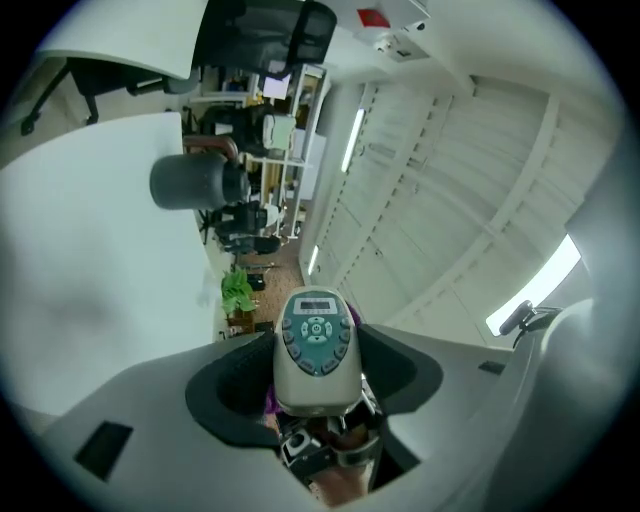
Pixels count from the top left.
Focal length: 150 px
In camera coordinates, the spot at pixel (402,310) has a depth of 6.4 ft.
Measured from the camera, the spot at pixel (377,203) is 7.7 ft away.
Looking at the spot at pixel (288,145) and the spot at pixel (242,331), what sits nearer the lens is the spot at pixel (288,145).
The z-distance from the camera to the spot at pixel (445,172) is 4.5 ft.
